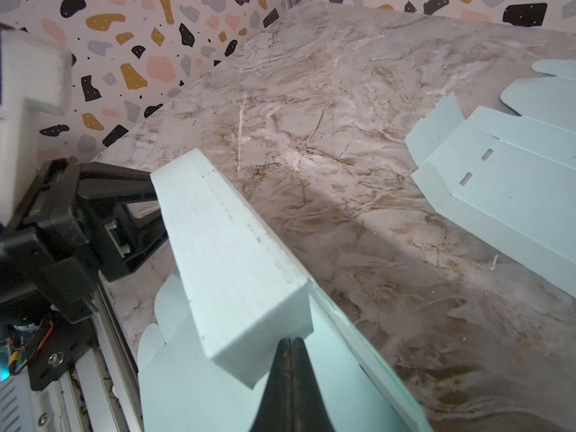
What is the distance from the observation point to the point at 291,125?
394 millimetres

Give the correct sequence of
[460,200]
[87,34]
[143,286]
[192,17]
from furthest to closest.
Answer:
[192,17] > [87,34] > [143,286] > [460,200]

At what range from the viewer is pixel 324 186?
1.043 ft

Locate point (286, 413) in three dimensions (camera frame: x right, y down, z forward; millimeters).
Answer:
(0, 46, 61)

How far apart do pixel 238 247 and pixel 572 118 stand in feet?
1.354

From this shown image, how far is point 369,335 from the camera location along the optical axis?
222 millimetres

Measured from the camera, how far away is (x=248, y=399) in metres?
0.198

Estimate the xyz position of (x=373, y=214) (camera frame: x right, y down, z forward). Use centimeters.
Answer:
(10.1, -0.2, 28.2)

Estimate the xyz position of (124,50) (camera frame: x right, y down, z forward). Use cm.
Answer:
(-33.4, -31.8, 49.7)

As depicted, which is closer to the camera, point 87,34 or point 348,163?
point 348,163

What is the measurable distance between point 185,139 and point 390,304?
41.4 cm

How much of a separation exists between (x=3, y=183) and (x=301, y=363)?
6.46 inches

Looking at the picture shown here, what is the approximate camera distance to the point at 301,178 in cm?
33.4

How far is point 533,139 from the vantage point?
276 millimetres

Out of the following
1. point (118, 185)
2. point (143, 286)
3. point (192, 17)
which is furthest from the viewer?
point (192, 17)

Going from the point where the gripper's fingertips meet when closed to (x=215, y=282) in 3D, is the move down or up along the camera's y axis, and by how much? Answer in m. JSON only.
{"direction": "up", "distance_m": 0.027}

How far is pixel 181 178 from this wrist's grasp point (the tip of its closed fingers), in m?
0.113

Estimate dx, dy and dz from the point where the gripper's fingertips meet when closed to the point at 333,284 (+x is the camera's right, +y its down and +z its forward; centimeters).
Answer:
(4.8, 1.8, 15.8)

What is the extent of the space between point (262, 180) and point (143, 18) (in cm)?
44.4

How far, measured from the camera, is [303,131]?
1.250 feet

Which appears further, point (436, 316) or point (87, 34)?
point (87, 34)

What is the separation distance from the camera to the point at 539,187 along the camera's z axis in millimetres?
249

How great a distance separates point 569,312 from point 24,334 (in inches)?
22.16

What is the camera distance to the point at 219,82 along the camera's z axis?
1.701 ft

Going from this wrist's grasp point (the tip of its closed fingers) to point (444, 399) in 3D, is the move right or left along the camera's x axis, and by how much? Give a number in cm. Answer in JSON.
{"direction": "right", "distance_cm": 12.2}

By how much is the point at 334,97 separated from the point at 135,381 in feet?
1.462

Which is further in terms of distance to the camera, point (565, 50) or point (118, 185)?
point (565, 50)
